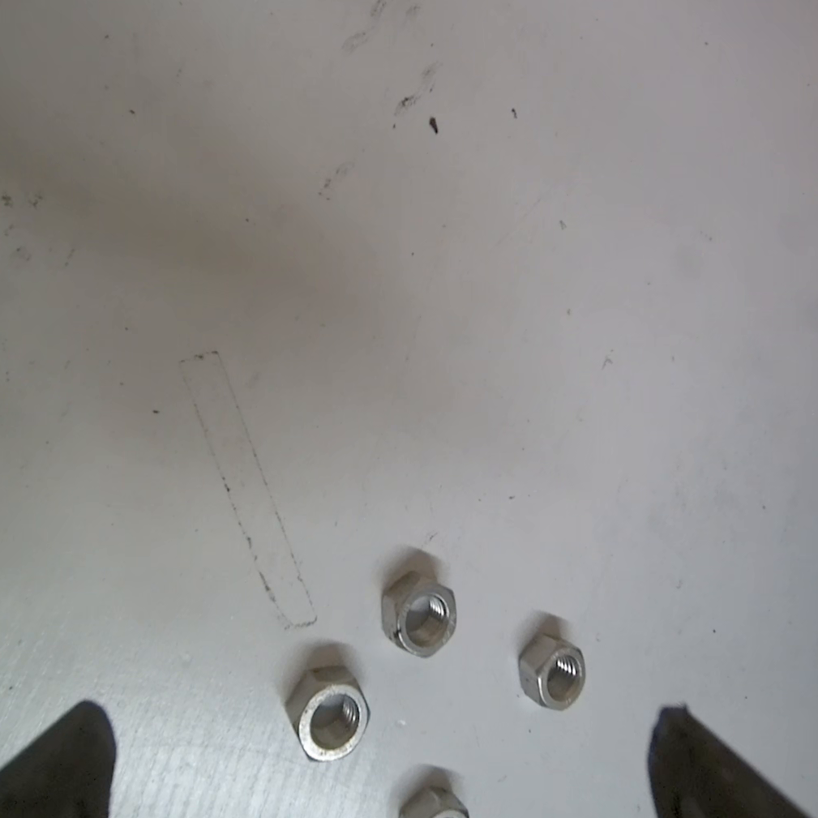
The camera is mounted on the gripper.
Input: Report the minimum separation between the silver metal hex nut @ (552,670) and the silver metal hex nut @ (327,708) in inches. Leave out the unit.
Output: 2.8
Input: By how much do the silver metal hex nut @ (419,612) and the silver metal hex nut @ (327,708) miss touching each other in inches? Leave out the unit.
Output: 0.7
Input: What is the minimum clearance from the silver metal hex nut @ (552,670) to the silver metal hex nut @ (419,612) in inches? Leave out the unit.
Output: 1.8
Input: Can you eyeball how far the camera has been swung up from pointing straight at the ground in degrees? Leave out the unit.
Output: 28
